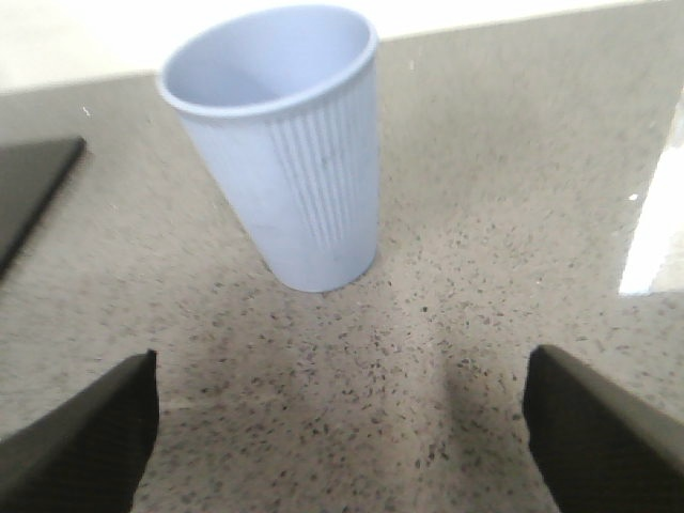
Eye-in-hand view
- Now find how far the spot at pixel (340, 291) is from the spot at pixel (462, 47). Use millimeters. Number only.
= 248
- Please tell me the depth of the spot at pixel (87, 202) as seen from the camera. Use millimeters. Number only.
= 339
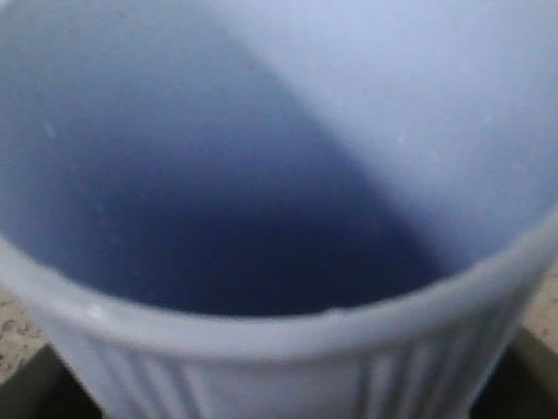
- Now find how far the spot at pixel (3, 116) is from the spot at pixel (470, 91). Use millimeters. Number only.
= 69
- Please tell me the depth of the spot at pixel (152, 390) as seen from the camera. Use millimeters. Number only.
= 74
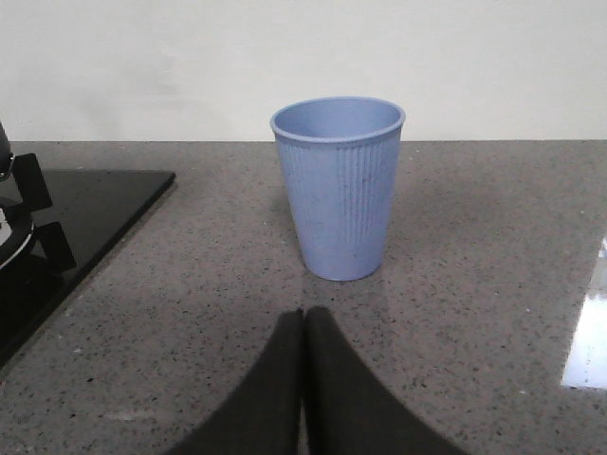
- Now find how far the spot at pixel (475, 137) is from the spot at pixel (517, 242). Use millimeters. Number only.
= 208
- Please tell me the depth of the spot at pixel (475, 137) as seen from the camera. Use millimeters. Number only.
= 519
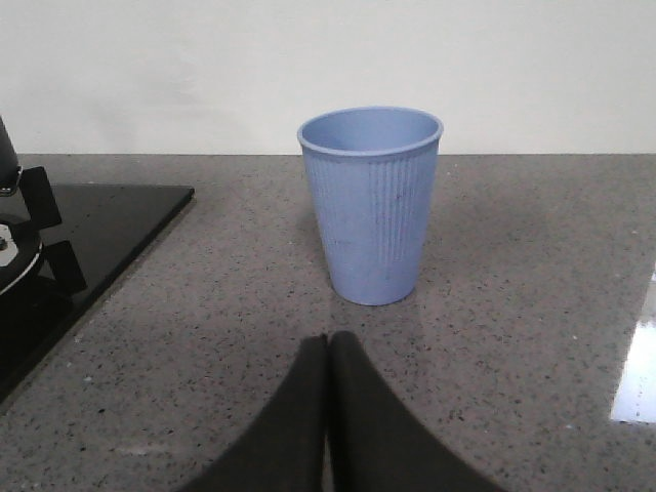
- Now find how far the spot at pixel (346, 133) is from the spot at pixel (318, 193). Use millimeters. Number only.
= 57
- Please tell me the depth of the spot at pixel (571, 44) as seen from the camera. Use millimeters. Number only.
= 461
